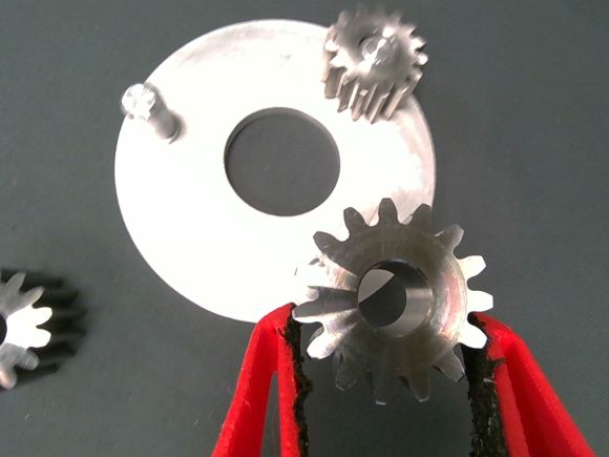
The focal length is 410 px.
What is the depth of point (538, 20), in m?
0.215
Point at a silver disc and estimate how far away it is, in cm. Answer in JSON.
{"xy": [232, 256], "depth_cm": 16.6}
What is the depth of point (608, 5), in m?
0.224
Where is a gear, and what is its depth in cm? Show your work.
Position in the image: (402, 350)
Edge pixels: (372, 390), (423, 205)
Size in pixels = √((423 - 372)² + (390 - 205)²) = 192 px
Physical size ≈ 4.0 cm
Depth = focal length × physical size / size in pixels = 410 × 4.0 / 192 = 8.5 cm
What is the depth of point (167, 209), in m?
0.165
